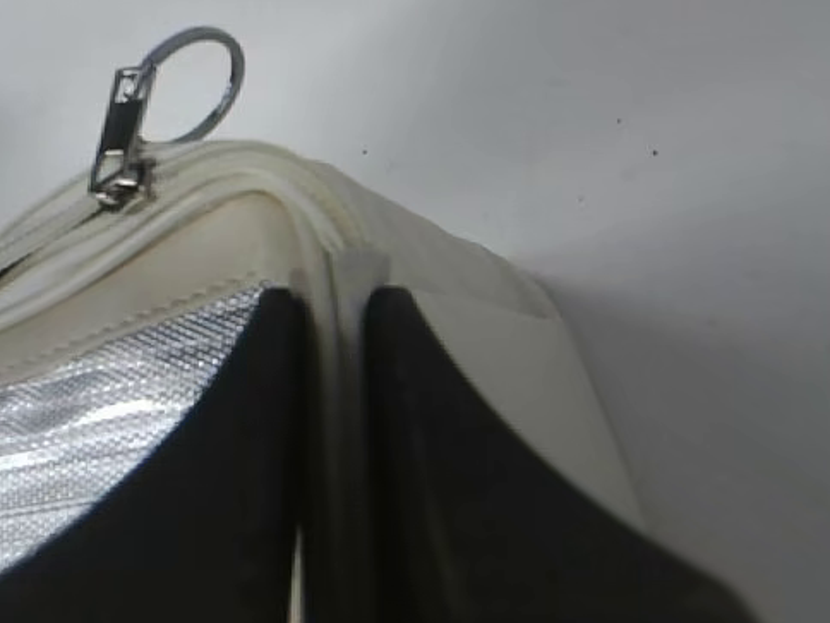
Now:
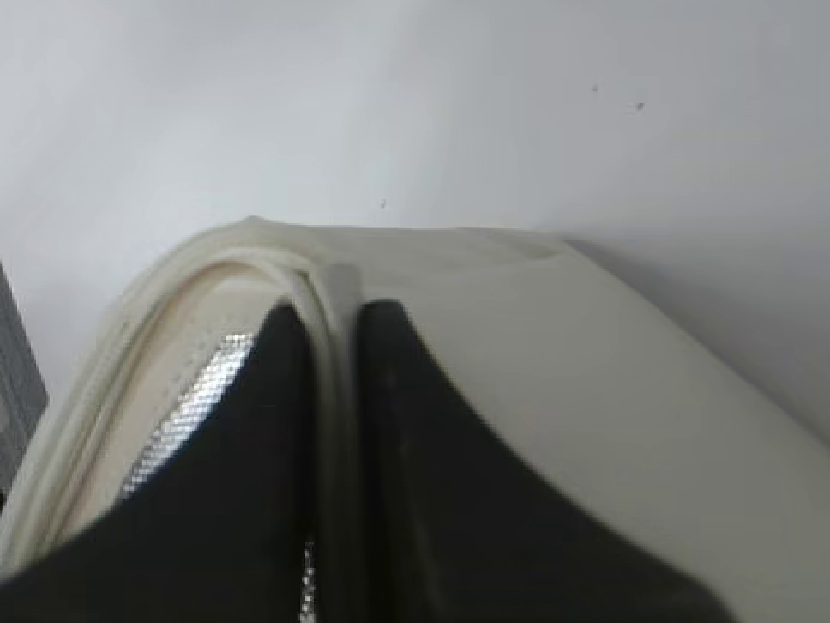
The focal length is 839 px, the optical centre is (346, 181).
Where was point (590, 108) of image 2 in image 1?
[608, 156]
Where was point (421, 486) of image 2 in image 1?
on the gripper
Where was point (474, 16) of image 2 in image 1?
[529, 23]
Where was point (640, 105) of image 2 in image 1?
[656, 172]
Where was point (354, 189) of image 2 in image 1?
[341, 136]
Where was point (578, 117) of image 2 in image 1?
[593, 159]
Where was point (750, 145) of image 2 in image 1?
[744, 248]
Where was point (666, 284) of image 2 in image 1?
[613, 341]
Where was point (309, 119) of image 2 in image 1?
[322, 51]
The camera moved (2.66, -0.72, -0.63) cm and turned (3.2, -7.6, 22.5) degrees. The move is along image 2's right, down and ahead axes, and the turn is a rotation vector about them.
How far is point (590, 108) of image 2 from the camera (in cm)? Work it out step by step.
In image 1: (608, 156)
Lens distortion: small
With the camera's turn undone = (608, 156) rotated by (-3.2, 7.6, -22.5) degrees = (710, 76)
Disparity in x = 710 - 590 = 120 px
Pixels from centre = 710 - 346 = 364 px
Depth = (focal length * move right - pixels from centre * move ahead) / disparity = (839 * 2.66 - 364 * (-0.63)) / 120 = (2231.74 - (-229.32)) / 120 = 2461.06 / 120 = 20.5 cm
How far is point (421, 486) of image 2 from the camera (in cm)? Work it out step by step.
In image 1: it moves with the camera, so can't triangulate
Depth by eye: about 7.2 cm
